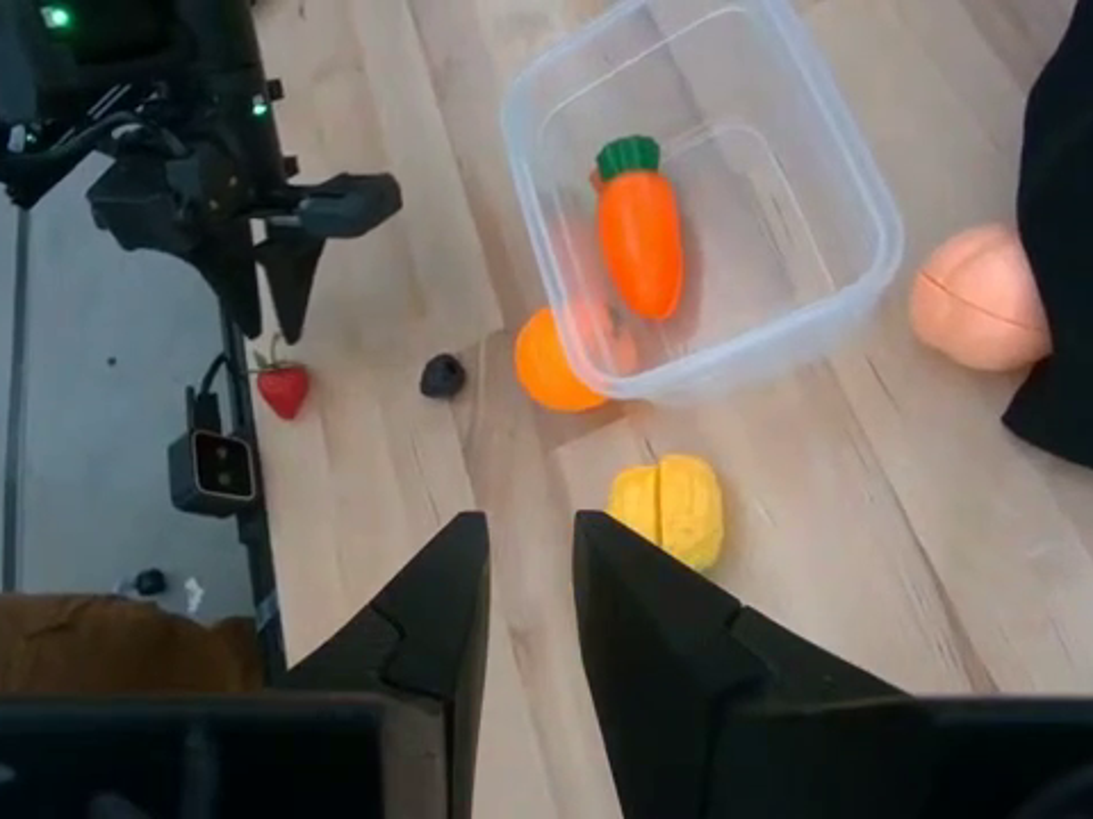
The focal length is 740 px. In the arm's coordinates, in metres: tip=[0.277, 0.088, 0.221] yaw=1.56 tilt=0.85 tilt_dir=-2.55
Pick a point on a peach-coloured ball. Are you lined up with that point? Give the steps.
Peach-coloured ball: pixel (980, 319)
Where the gripper would land if it went straight down: (808, 610)
Gap right in the picture ≈ 0.075 m
Gap up in the picture ≈ 0.096 m
Picture right, in the arm's axes = (cos(yaw), sin(yaw)) = (cos(1.56), sin(1.56)) = (0.011, 1.000)
Picture up, in the arm's axes = (-sin(yaw), cos(yaw)) = (-1.000, 0.011)
Move = gap right × picture right + gap up × picture up = 0.075 × (0.011, 1.000) + 0.096 × (-1.000, 0.011) = (-0.095, 0.076) m
New position = tip + move = (0.277, 0.088) + (-0.095, 0.076) = (0.182, 0.164) m
Distance to move = √((-0.095)² + 0.076²) = 0.122 m
Lined up (within 0.02 m)? 0.122 ≥ 0.02, so no
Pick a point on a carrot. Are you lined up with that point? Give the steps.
Carrot: pixel (640, 237)
Where the gripper would land if it went straight down: (808, 610)
Gap right in the picture ≈ -0.046 m
Gap up in the picture ≈ 0.168 m
Picture right, in the arm's axes = (cos(yaw), sin(yaw)) = (cos(1.56), sin(1.56)) = (0.011, 1.000)
Picture up, in the arm's axes = (-sin(yaw), cos(yaw)) = (-1.000, 0.011)
Move = gap right × picture right + gap up × picture up = -0.046 × (0.011, 1.000) + 0.168 × (-1.000, 0.011) = (-0.169, -0.044) m
New position = tip + move = (0.277, 0.088) + (-0.169, -0.044) = (0.108, 0.044) m
Distance to move = √((-0.169)² + (-0.044)²) = 0.175 m
Lined up (within 0.02 m)? 0.175 ≥ 0.02, so no
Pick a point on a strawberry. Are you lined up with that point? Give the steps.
Strawberry: pixel (281, 383)
Where the gripper would land if it went straight down: (808, 610)
Gap right in the picture ≈ -0.291 m
Gap up in the picture ≈ 0.146 m
Picture right, in the arm's axes = (cos(yaw), sin(yaw)) = (cos(1.56), sin(1.56)) = (0.011, 1.000)
Picture up, in the arm's axes = (-sin(yaw), cos(yaw)) = (-1.000, 0.011)
Move = gap right × picture right + gap up × picture up = -0.291 × (0.011, 1.000) + 0.146 × (-1.000, 0.011) = (-0.149, -0.289) m
New position = tip + move = (0.277, 0.088) + (-0.149, -0.289) = (0.128, -0.201) m
Distance to move = √((-0.149)² + (-0.289)²) = 0.325 m
Lined up (within 0.02 m)? 0.325 ≥ 0.02, so no
